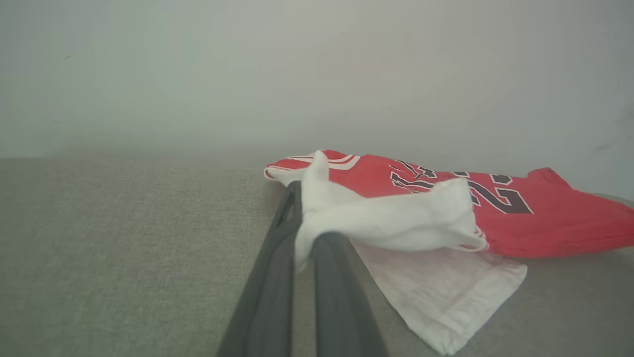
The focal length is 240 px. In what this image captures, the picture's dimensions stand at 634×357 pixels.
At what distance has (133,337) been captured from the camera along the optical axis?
0.462 ft

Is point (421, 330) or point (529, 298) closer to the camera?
point (421, 330)

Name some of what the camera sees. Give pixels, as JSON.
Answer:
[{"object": "white sleeve", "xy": [396, 218]}]

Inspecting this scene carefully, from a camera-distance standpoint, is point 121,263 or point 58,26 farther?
point 58,26

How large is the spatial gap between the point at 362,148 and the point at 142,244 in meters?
0.378

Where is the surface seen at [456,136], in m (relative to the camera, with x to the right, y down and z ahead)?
(0.271, -0.062, 0.466)

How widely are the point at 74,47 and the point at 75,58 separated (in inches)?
0.70

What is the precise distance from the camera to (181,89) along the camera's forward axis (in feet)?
1.274

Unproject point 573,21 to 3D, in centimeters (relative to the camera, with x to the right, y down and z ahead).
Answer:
(38.8, -22.2, 34.1)

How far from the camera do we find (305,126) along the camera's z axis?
0.437m

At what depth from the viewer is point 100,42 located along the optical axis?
0.340m

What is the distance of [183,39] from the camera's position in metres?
0.342

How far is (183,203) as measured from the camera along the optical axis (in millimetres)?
229

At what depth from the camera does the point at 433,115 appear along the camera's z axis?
435 millimetres

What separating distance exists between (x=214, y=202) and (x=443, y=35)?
0.382 m

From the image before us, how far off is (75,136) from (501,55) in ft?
2.473

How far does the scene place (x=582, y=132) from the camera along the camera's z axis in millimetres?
472

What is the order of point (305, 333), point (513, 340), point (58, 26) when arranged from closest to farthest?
point (305, 333) → point (513, 340) → point (58, 26)
